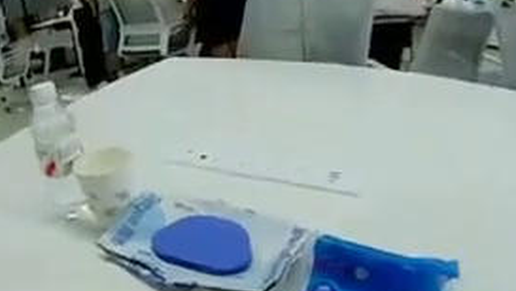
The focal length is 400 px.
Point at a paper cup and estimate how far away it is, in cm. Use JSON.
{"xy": [104, 169], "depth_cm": 47.5}
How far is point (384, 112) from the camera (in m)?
0.713
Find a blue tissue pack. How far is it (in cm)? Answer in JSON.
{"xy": [365, 288], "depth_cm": 33.7}
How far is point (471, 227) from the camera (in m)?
0.409
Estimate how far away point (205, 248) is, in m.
0.417
